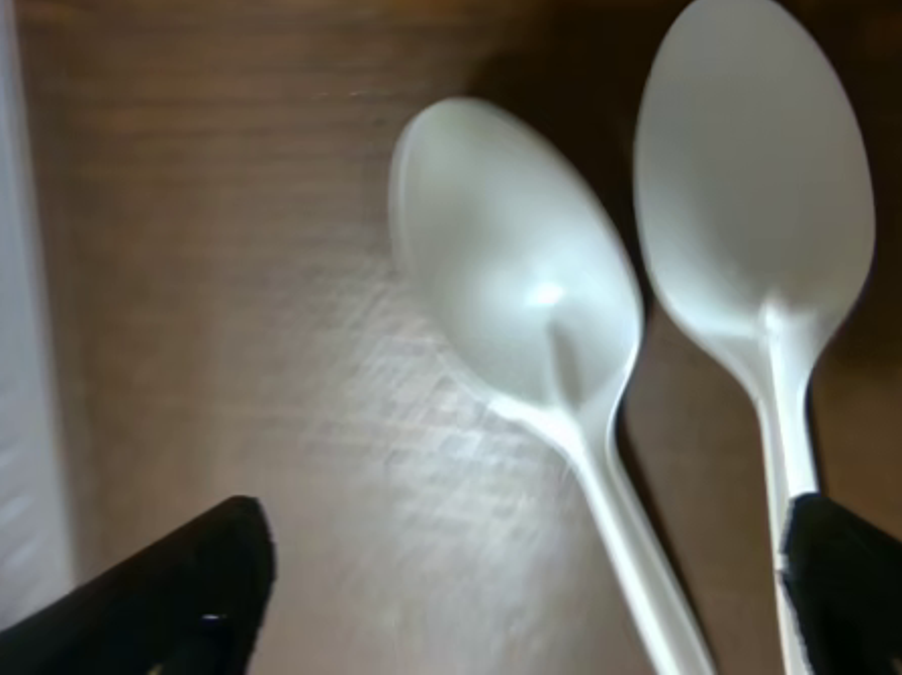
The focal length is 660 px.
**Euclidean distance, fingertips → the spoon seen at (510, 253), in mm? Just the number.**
55

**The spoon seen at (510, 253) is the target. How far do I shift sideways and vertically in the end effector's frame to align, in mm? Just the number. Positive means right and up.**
[-1, 29]

